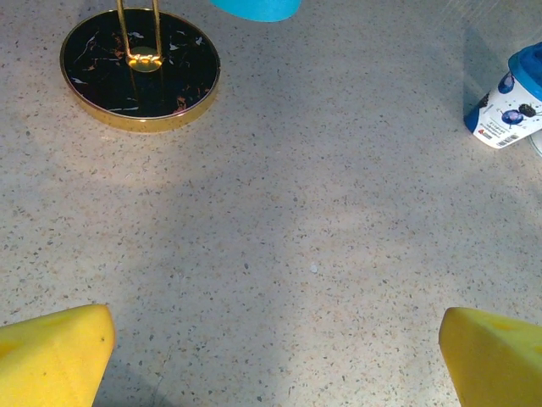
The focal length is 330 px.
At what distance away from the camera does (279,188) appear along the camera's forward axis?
0.335 meters

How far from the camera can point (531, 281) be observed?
1.180 ft

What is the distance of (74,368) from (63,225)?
23.6 centimetres

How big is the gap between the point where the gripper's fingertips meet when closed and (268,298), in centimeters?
20.2

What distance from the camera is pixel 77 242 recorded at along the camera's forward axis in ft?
0.892

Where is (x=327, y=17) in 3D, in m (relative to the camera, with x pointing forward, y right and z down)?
(0.466, 0.080, -0.264)

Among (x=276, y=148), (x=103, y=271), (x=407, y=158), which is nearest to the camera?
(x=103, y=271)

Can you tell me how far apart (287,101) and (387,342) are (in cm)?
27.3

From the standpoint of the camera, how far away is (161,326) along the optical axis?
0.856 feet

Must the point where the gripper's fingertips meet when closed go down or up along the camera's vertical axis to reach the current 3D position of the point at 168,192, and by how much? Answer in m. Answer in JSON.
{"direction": "up", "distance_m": 0.044}

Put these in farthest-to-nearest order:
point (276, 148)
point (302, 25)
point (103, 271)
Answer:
point (302, 25), point (276, 148), point (103, 271)

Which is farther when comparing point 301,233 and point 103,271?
point 301,233

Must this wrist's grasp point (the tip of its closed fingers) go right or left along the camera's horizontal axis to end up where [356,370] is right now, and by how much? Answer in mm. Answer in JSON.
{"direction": "right", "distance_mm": 72}

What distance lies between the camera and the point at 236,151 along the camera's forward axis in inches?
13.45

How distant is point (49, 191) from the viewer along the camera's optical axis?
28.3 centimetres

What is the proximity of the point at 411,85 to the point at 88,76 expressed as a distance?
0.392 meters

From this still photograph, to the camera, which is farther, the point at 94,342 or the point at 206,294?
the point at 206,294

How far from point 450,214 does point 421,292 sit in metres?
0.106

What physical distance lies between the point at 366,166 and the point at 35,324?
0.345m

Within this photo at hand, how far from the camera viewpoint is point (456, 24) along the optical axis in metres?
0.534

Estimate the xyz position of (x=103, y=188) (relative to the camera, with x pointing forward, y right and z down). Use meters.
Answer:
(0.295, -0.150, -0.013)

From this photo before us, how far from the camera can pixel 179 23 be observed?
36.9 centimetres

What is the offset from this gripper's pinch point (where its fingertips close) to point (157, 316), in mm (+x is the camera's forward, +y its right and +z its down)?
(170, -93, 57)

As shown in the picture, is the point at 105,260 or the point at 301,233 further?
the point at 301,233

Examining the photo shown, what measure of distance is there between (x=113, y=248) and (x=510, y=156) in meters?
0.489

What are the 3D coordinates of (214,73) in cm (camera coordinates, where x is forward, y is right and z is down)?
(35.0, -6.0, -13.8)

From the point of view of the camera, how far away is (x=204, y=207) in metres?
0.309
